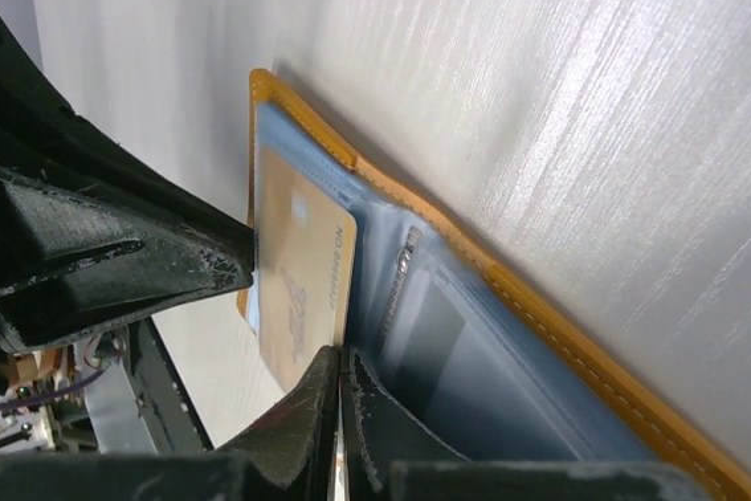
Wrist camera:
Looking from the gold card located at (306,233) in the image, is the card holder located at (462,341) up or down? down
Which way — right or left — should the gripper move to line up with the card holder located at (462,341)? right
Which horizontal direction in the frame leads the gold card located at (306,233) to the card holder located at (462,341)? right
